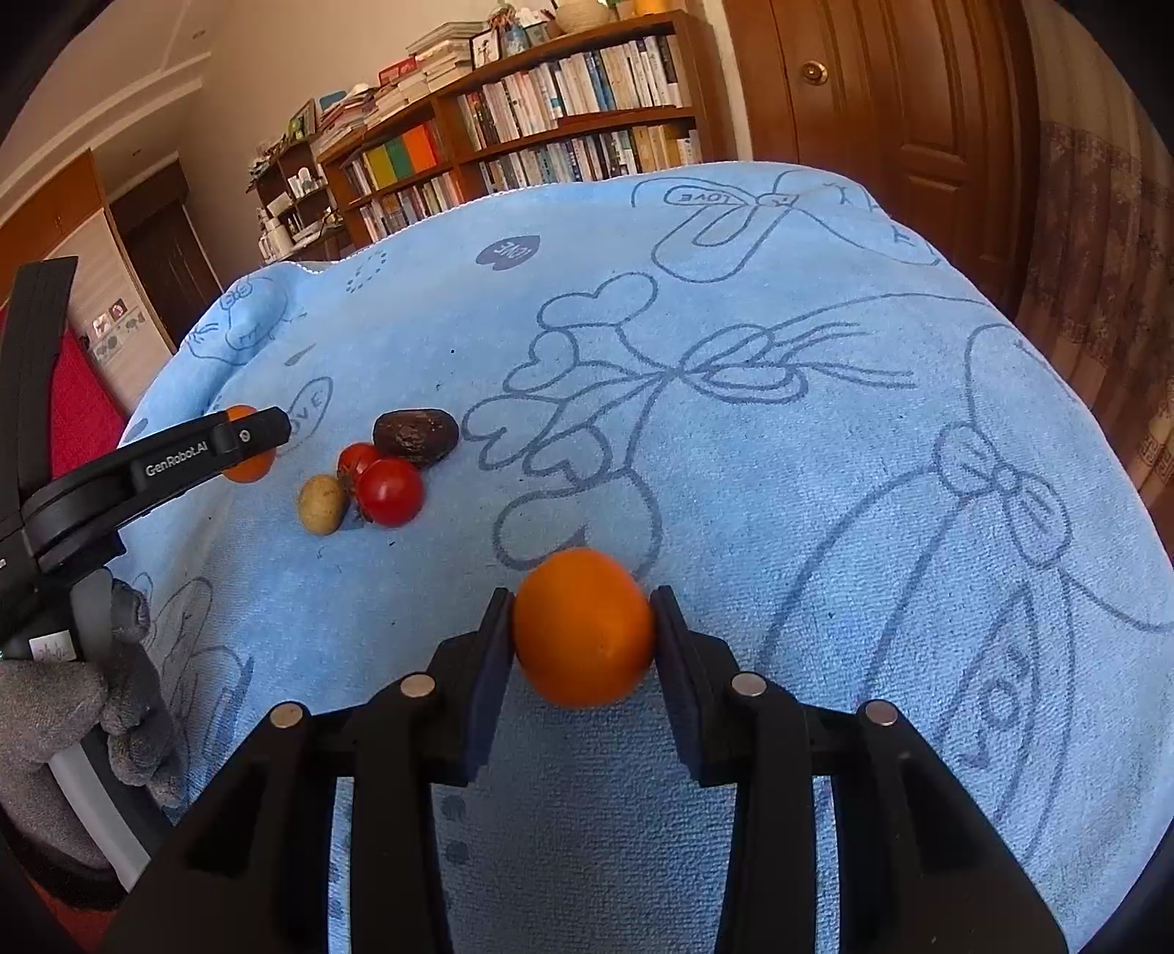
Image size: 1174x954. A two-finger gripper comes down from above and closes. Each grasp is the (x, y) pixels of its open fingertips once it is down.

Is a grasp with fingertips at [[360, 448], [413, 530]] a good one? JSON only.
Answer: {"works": true}

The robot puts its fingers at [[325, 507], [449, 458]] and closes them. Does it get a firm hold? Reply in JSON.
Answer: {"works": false, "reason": "finger_hits_object"}

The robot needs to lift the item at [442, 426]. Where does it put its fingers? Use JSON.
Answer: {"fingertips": [[410, 407], [459, 502]]}

